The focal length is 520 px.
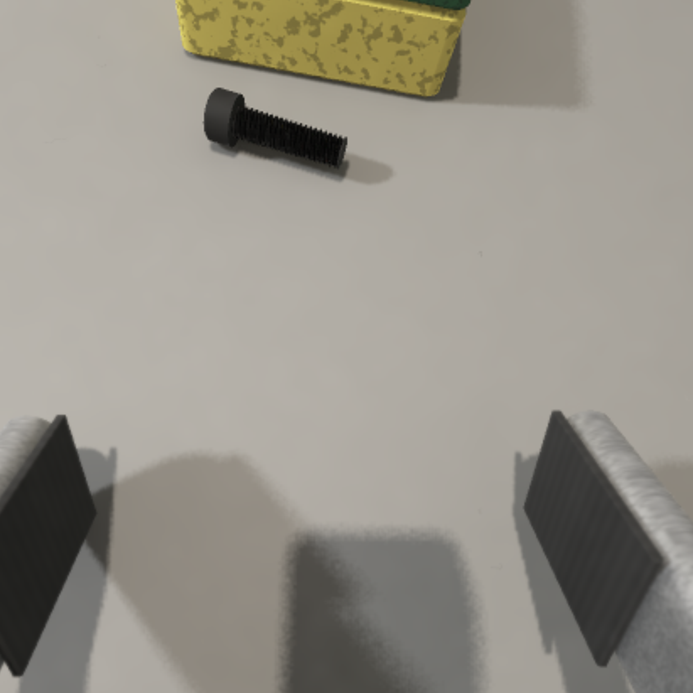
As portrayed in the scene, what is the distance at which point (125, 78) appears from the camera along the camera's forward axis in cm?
14.2

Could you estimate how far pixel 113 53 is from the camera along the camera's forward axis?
145mm

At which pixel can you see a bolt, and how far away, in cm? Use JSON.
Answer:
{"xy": [267, 130], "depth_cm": 13.0}

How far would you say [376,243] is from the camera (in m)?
0.13

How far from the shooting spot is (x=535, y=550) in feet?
0.34

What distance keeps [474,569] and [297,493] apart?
0.124ft

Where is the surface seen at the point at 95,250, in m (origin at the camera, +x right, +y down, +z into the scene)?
(-0.058, -0.022, 0.119)

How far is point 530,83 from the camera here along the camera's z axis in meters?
0.16

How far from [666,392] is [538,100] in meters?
0.09

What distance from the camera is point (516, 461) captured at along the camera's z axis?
112 millimetres

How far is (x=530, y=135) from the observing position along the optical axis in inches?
6.06

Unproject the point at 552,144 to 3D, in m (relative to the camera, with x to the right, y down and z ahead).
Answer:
(0.058, -0.056, 0.154)

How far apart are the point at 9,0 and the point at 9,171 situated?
6.1cm

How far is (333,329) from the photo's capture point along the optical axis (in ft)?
0.39
